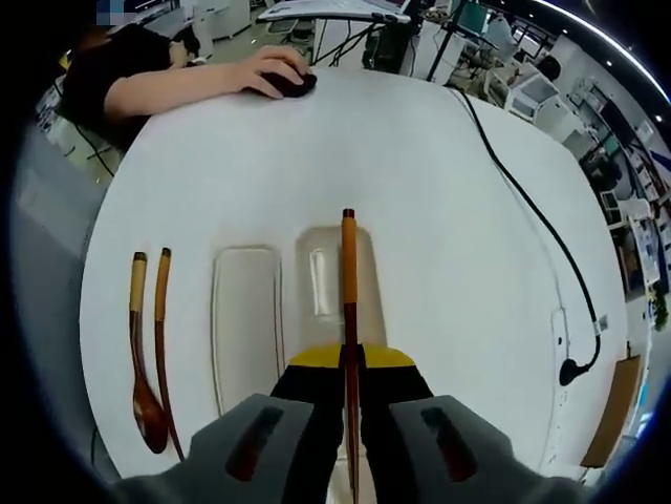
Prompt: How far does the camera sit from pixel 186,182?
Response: About 178 mm.

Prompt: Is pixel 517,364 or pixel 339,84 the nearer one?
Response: Pixel 517,364.

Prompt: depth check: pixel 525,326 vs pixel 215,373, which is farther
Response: Pixel 525,326.

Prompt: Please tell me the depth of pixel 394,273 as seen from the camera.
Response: About 170 mm.

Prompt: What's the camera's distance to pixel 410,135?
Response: About 242 mm.

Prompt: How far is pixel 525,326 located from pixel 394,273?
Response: About 163 mm.

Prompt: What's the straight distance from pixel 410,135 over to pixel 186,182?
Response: About 261 mm.

